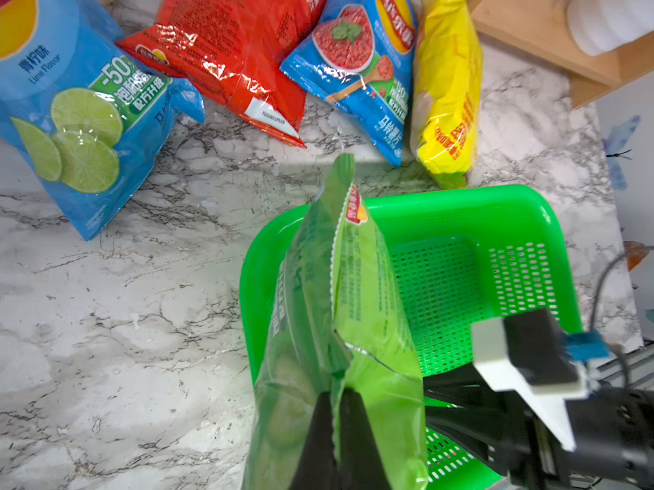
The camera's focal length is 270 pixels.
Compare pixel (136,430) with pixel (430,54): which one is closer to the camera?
pixel (136,430)
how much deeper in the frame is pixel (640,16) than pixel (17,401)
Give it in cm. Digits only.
12.9
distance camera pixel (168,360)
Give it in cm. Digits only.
26.5
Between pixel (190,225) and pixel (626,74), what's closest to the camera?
pixel (190,225)
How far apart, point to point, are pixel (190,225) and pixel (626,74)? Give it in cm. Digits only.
71.7
